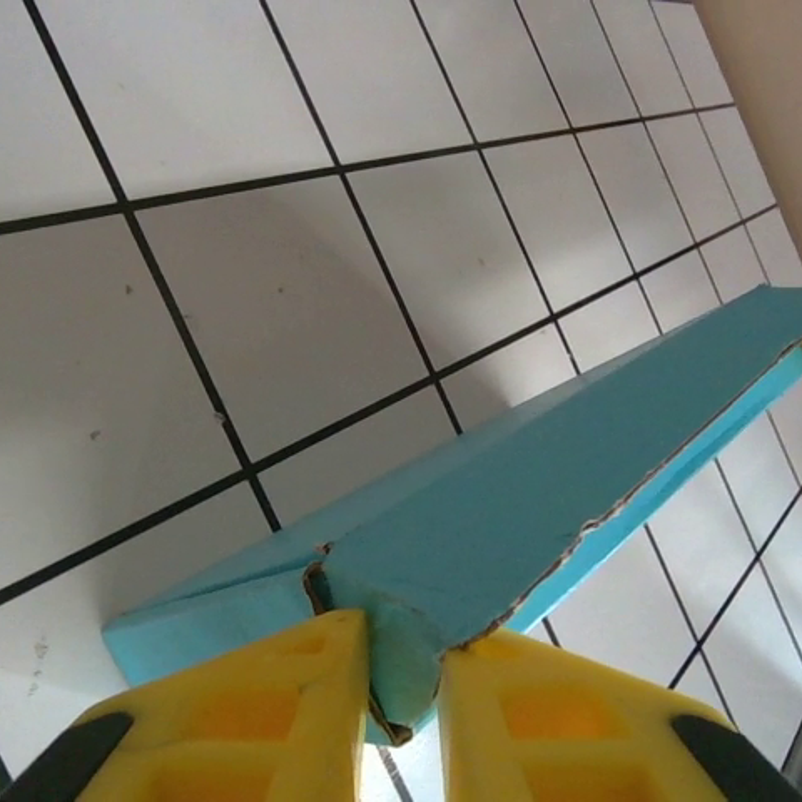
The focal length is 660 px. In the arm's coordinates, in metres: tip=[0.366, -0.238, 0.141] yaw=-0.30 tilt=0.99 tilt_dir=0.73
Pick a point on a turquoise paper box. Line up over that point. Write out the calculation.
Turquoise paper box: pixel (465, 543)
Spot straight below the gripper: (169, 640)
Gap right in the image: about 0.005 m
Gap up in the image: about 0.013 m
Image right, in the arm's axes = (cos(yaw), sin(yaw)) = (cos(-0.30), sin(-0.30)) = (0.955, -0.296)
Image up, in the arm's axes = (-sin(yaw), cos(yaw)) = (0.296, 0.955)
Move = gap right * image right + gap up * image up = 0.005 * (0.955, -0.296) + 0.013 * (0.296, 0.955) = (0.009, 0.011) m
Goal = tip + move = (0.366, -0.238) + (0.009, 0.011) = (0.375, -0.227) m
Length of the move = sqrt(0.009^2 + 0.011^2) = 0.014 m
Lined up before moving (within 0.02 m)? 0.014 < 0.02, so yes
